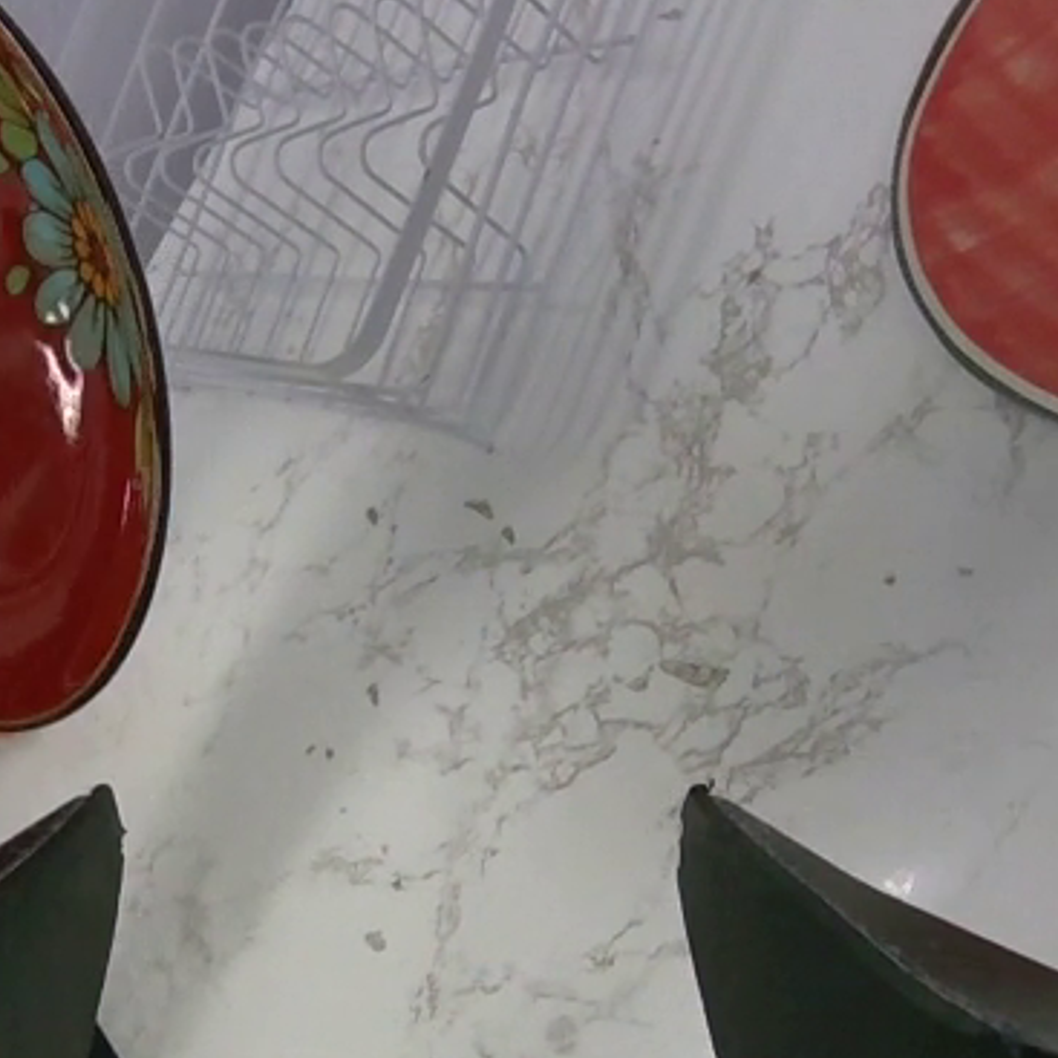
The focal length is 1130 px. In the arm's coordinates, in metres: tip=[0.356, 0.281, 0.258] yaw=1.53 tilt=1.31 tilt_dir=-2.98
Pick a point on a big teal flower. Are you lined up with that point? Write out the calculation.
Big teal flower: pixel (67, 232)
Where the gripper would land if lowered straight down: (911, 977)
Gap right in the image ≈ -0.051 m
Gap up in the image ≈ 0.108 m
Image right, in the arm's axes = (cos(yaw), sin(yaw)) = (cos(1.53), sin(1.53)) = (0.041, 0.999)
Image up, in the arm's axes = (-sin(yaw), cos(yaw)) = (-0.999, 0.041)
Move = gap right × image right + gap up × image up = -0.051 × (0.041, 0.999) + 0.108 × (-0.999, 0.041) = (-0.110, -0.047) m
New position = tip + move = (0.356, 0.281) + (-0.110, -0.047) = (0.246, 0.234) m
Length of the move = √((-0.110)² + (-0.047)²) = 0.120 m
Lined up (within 0.02 m)? 0.120 ≥ 0.02, so no
